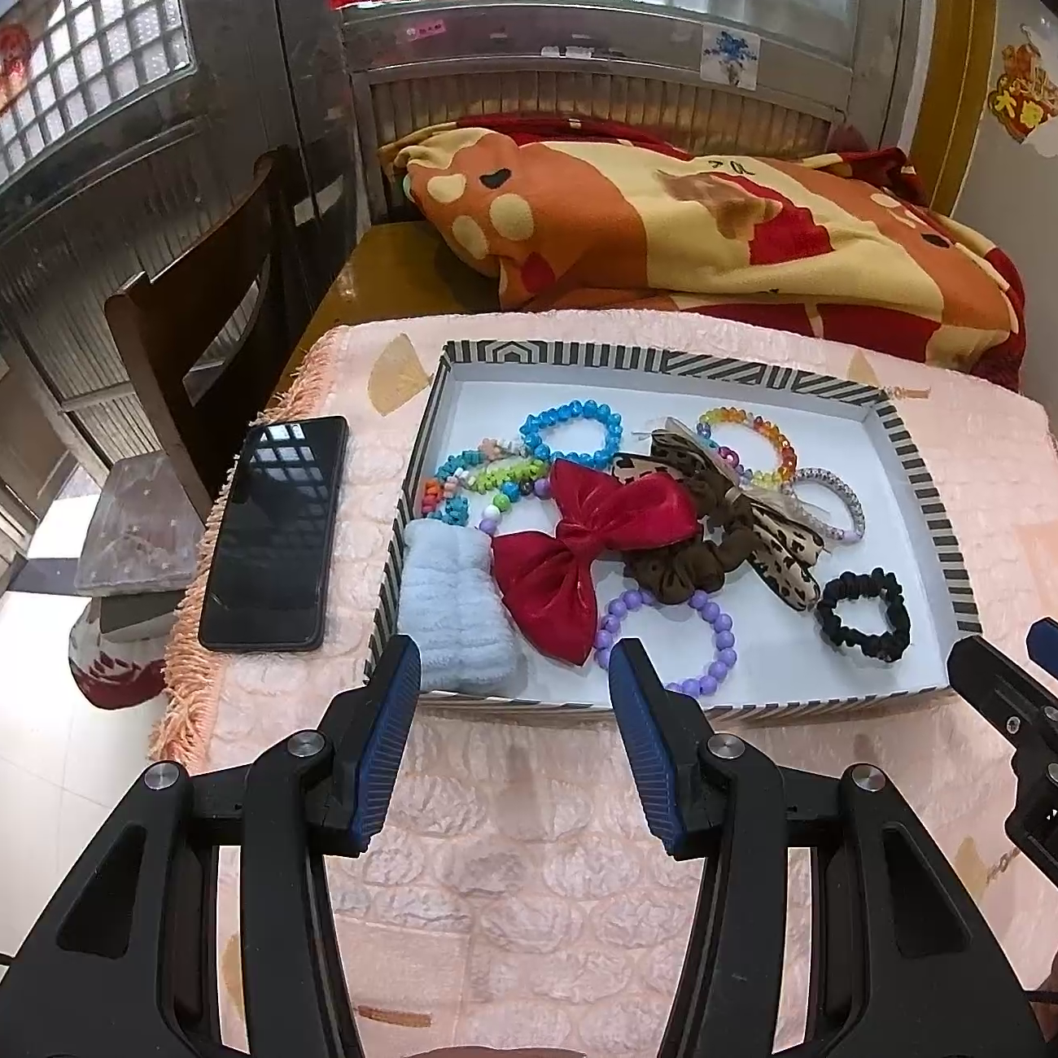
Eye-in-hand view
1. Length of the straight line joining the red bow seen at (584,538) and the pale blue scrunchie seen at (454,619)? (in m) Roughly is fine.
0.07
2. Length of the straight line joining the striped shallow box seen at (926,505) and the black scrunchie seen at (865,615)? (in m) Roughly is fine.
0.10
3. Length of the straight line joining the brown scrunchie seen at (690,554) and the dark wooden chair seen at (194,326)? (in m) Roughly is fine.
0.40
4. The dark wooden chair seen at (194,326) — depth? (in m) Roughly is fine.
0.33
